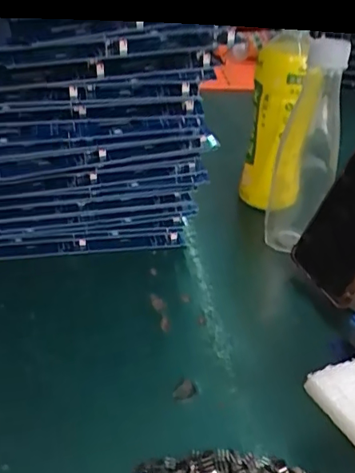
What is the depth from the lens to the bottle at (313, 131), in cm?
49.2
